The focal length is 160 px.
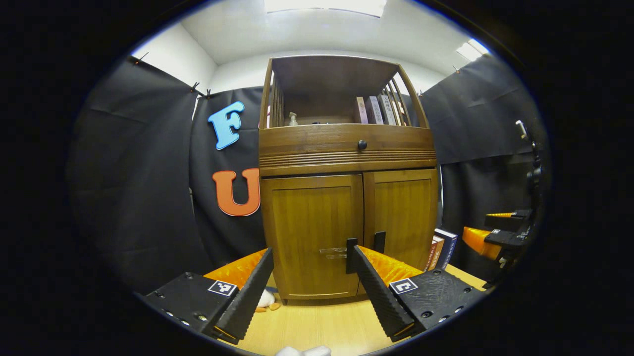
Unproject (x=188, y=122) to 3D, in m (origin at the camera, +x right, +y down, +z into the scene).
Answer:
(-0.734, -0.380, 0.638)

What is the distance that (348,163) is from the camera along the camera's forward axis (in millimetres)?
397

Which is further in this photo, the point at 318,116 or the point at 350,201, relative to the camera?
the point at 318,116

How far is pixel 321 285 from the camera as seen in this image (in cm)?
40.1

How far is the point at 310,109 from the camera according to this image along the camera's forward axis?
2.515ft

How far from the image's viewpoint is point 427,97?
92.0 centimetres

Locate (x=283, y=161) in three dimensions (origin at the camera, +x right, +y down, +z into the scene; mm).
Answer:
(-80, -54, 392)

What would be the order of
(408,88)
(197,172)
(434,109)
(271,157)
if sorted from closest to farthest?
(271,157)
(408,88)
(197,172)
(434,109)

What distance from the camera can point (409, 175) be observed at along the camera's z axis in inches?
15.74

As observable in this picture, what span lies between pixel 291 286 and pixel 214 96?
1258 millimetres

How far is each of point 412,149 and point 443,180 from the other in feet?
2.585

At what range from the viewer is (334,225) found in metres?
0.396

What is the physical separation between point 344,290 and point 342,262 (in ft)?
0.499

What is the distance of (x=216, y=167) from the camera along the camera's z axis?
78.8 cm

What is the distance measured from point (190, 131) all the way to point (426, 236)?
124.3 centimetres

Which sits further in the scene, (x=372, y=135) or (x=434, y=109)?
(x=434, y=109)

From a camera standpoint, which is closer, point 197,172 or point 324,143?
point 324,143

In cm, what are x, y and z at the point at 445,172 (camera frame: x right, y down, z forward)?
(93.1, -6.4, 85.6)

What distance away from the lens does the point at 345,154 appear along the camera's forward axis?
399mm

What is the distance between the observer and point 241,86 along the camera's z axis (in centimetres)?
84.9

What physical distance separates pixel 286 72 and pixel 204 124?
62.1cm

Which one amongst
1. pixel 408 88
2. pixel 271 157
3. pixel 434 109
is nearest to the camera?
pixel 271 157

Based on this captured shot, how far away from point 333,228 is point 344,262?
13.5 cm
